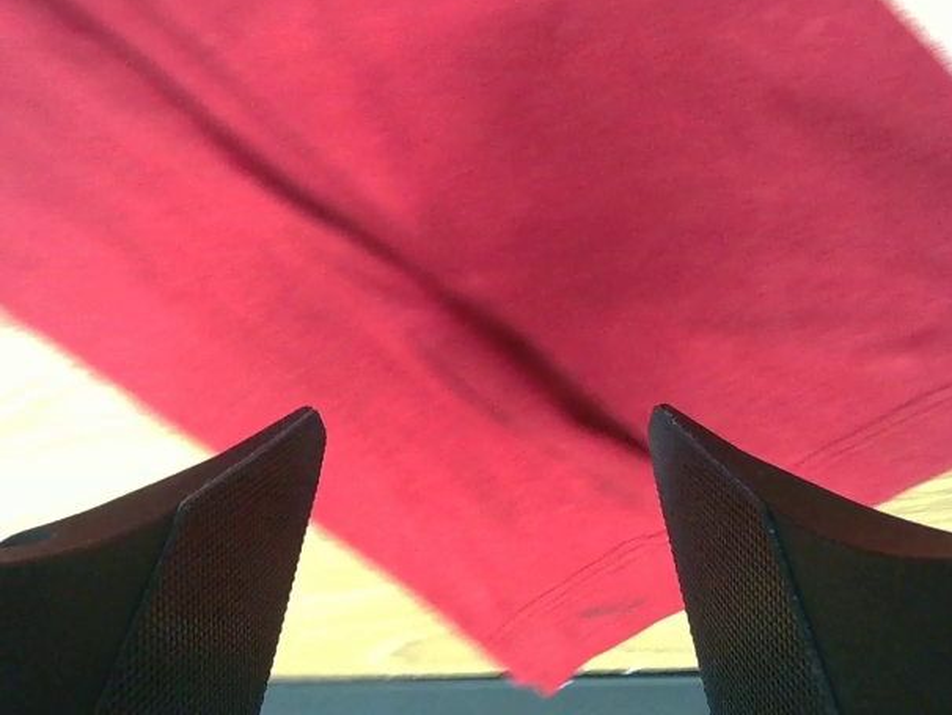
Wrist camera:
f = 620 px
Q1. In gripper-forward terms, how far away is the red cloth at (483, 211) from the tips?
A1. 0.058 m along the approach axis.

